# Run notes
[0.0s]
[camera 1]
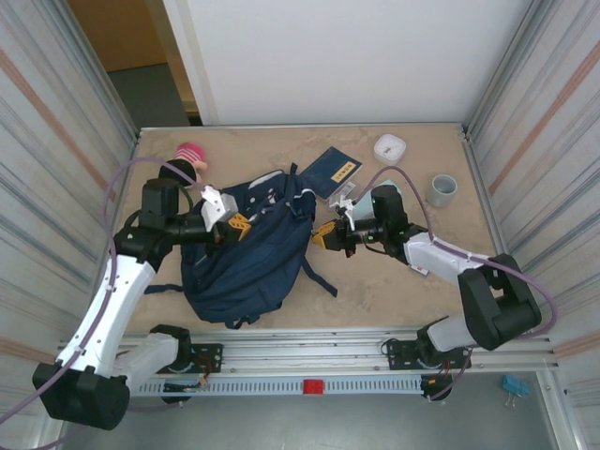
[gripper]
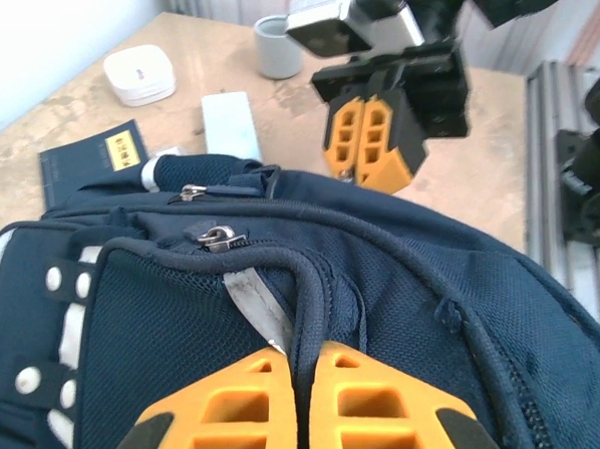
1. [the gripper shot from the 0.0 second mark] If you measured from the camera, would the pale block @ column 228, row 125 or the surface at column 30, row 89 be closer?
The pale block @ column 228, row 125
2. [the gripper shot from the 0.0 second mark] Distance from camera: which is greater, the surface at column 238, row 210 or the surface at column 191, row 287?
The surface at column 238, row 210
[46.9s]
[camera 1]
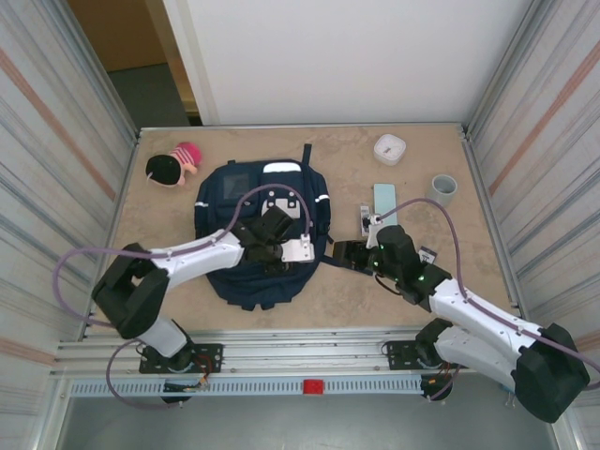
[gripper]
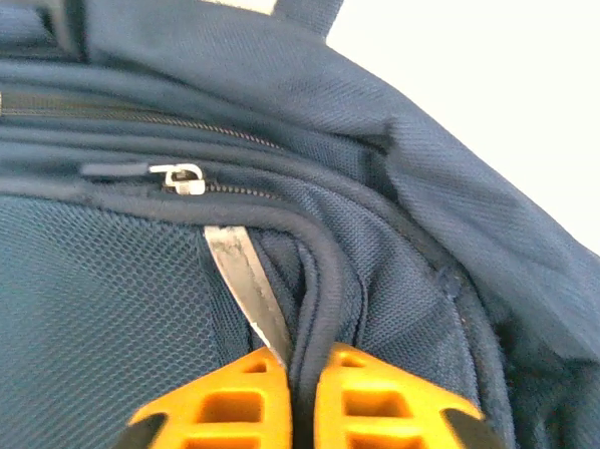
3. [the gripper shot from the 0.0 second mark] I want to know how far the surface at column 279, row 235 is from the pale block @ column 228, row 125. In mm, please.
425 millimetres
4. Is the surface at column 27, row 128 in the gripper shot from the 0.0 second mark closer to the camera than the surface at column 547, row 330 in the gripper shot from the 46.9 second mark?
Nope
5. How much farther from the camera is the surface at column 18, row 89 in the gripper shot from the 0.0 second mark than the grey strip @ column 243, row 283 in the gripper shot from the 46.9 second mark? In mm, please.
528 millimetres
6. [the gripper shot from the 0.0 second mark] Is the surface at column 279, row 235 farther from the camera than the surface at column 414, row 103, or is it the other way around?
The surface at column 414, row 103
